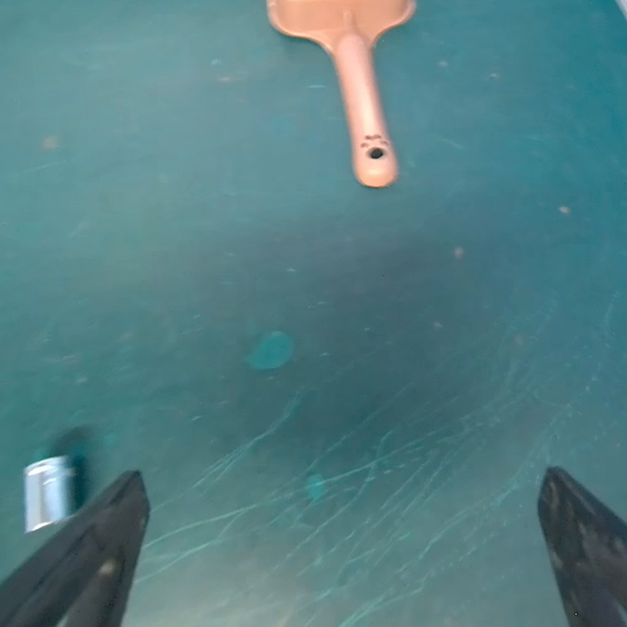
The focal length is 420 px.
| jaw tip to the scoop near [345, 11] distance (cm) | 24 |
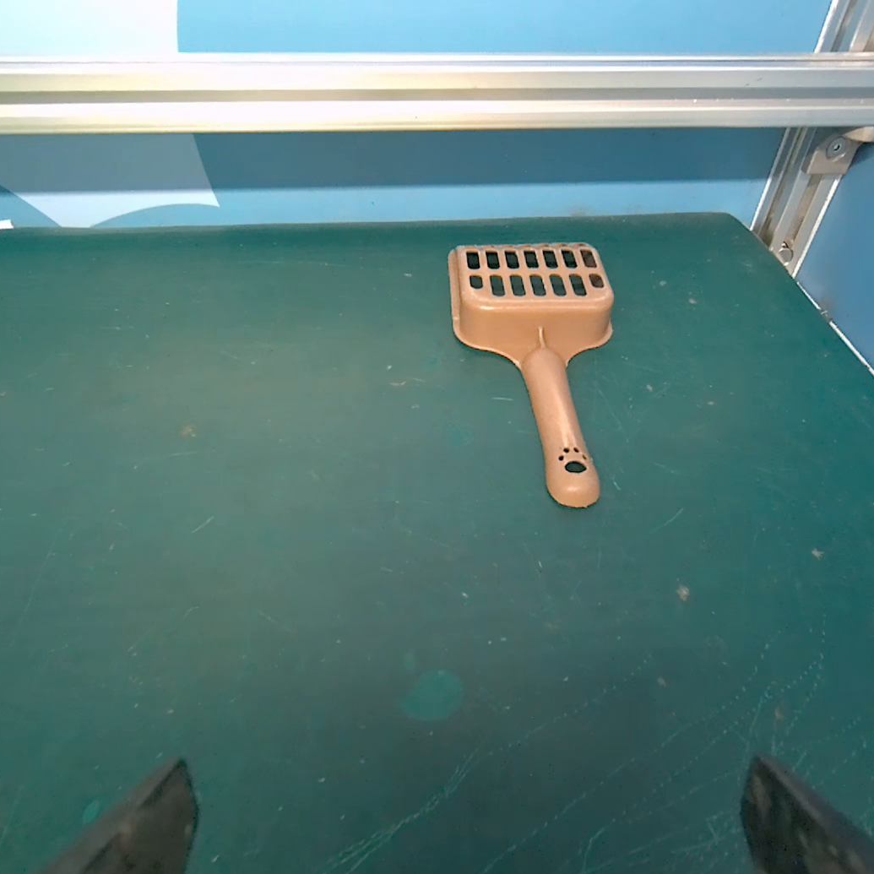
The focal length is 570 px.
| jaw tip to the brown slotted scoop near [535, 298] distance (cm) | 26 |
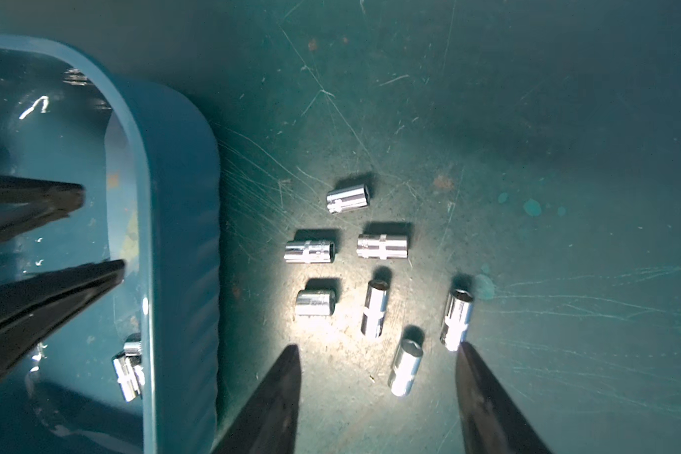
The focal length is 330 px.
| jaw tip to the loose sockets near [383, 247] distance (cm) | 8 |
